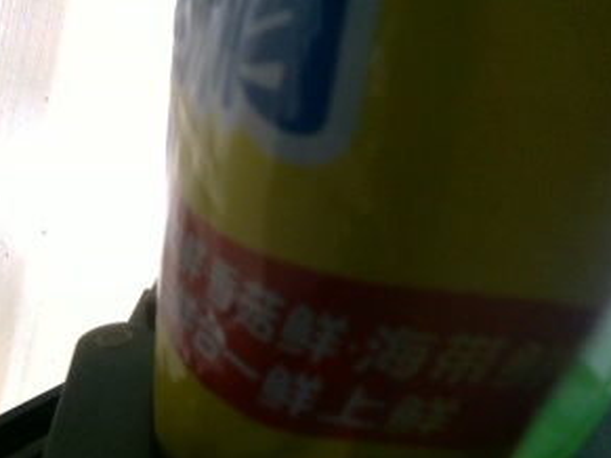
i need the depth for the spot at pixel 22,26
The camera is 0.181m from the spot at pixel 22,26.
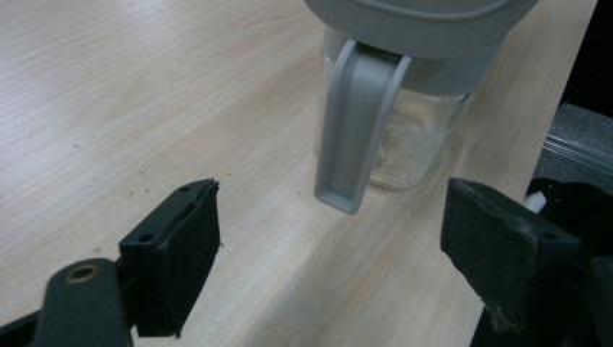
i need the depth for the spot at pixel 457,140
The camera is 0.210m from the spot at pixel 457,140.
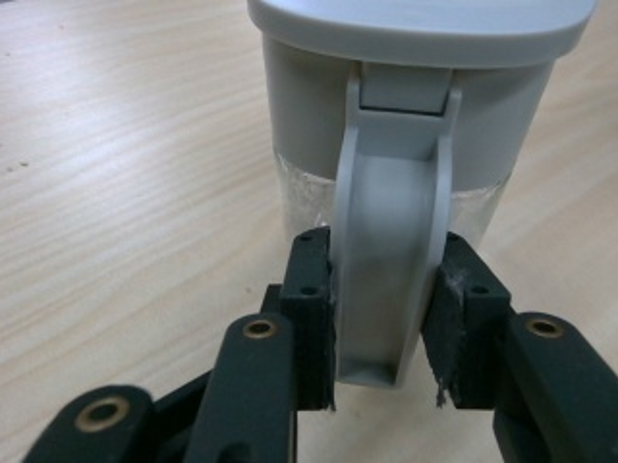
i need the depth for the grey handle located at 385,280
The camera is 0.088m from the grey handle located at 385,280.
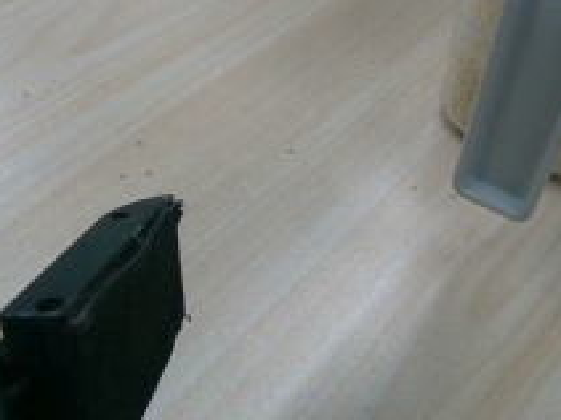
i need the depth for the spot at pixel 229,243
The camera is 0.175m from the spot at pixel 229,243.
